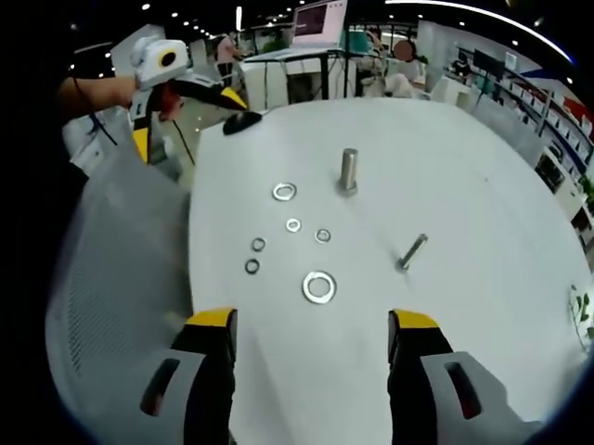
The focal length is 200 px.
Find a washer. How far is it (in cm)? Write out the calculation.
Location: (314, 275)
Edge pixels: (303, 287), (336, 287)
Apparent span = 336 - 303 = 33 px
True span ≈ 3.4 cm
Distance from the camera = focal length · true span / apparent span = 200 · 3.4 / 33 = 20.6 cm
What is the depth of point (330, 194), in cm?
27.4
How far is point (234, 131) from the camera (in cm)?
41.6
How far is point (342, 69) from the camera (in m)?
1.462
